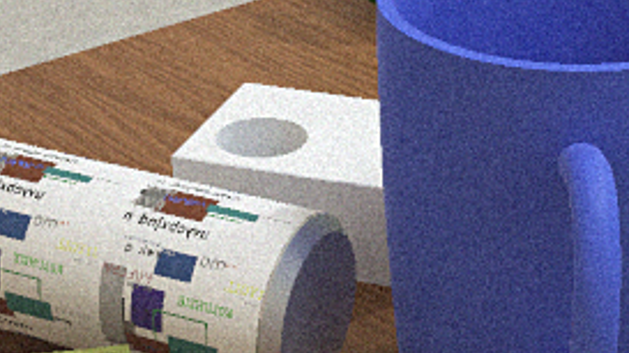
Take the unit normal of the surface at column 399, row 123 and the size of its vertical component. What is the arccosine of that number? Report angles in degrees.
Approx. 88°
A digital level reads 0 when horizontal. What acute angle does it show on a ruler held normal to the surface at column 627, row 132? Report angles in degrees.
Approx. 1°
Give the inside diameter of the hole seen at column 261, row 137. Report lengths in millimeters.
Approx. 30 mm
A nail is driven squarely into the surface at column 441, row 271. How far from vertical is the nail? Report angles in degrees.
Approx. 86°
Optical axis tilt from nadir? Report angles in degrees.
Approx. 63°
